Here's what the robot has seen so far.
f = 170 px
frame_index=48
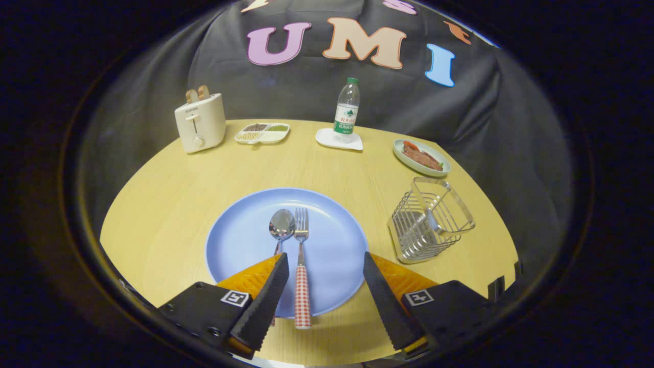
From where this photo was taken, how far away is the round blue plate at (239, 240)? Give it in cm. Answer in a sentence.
It's roughly 19.4 centimeters from the lens.
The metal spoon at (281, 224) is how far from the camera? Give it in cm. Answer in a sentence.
I'd estimate 22.0 centimeters.
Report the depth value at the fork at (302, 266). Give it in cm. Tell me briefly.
Roughly 16.8 centimeters.
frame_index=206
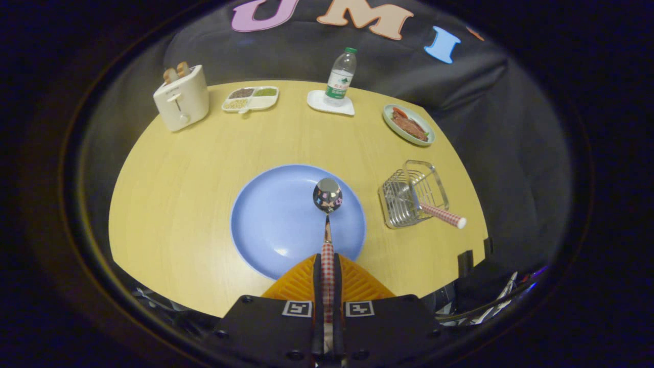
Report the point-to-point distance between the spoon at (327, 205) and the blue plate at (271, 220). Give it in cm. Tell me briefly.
Around 10.1 centimeters.
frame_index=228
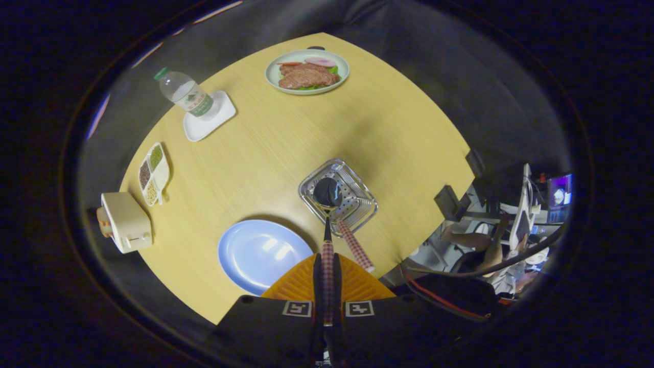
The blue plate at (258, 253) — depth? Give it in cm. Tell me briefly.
Looks like 29.1 centimeters.
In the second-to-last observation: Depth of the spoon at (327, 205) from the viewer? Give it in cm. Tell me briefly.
Depth: 20.0 centimeters.
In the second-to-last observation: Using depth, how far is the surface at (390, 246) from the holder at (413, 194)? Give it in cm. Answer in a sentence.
They're about 12.0 centimeters apart.
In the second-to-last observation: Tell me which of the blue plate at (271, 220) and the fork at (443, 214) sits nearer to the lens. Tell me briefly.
The fork, by the look of it.
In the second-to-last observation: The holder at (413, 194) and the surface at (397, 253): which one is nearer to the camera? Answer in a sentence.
The holder at (413, 194) is in front.
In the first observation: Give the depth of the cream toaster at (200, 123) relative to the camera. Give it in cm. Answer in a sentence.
The depth is 29.5 centimeters.
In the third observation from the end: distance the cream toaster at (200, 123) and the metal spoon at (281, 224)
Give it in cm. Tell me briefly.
About 37.4 centimeters apart.
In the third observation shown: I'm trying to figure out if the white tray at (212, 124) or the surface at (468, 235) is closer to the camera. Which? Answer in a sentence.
The white tray at (212, 124) is closest.
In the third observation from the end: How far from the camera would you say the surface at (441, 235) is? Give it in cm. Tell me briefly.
Around 14.1 centimeters.
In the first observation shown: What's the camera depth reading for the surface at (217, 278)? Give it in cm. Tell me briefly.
13.0 centimeters or so.
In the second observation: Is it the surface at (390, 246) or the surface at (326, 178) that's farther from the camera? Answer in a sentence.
The surface at (390, 246) is farther.
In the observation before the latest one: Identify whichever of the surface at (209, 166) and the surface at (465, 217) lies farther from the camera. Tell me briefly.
Probably the surface at (465, 217).
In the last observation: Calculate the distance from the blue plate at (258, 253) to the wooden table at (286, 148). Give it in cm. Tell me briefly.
Estimated: 24.6 centimeters.
